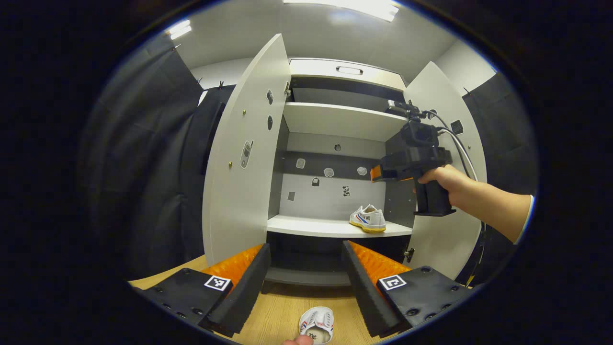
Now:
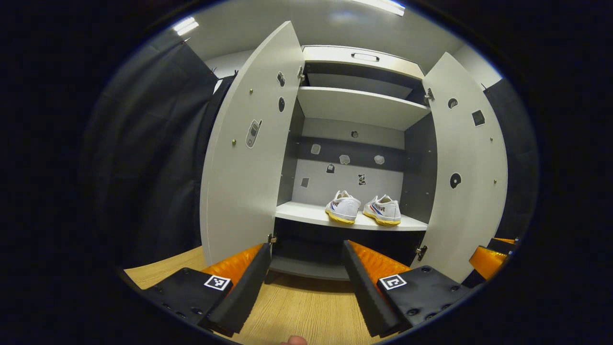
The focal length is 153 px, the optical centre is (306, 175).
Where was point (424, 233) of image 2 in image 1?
[409, 237]
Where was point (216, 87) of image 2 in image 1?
[201, 99]
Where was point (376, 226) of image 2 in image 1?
[363, 234]
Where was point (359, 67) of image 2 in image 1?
[343, 81]
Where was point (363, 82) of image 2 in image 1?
[345, 96]
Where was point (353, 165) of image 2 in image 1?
[337, 177]
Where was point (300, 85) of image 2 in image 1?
[286, 101]
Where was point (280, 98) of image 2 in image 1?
[269, 117]
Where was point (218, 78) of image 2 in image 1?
[203, 89]
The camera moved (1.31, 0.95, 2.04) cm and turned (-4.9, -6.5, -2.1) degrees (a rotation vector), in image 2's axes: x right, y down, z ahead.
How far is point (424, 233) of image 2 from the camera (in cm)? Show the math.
In image 1: (409, 237)
Lens distortion: too large to triangulate
Depth ≈ 34.4 cm
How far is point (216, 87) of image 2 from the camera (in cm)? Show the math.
In image 1: (201, 99)
Lens distortion: too large to triangulate
Depth ≈ 92.3 cm
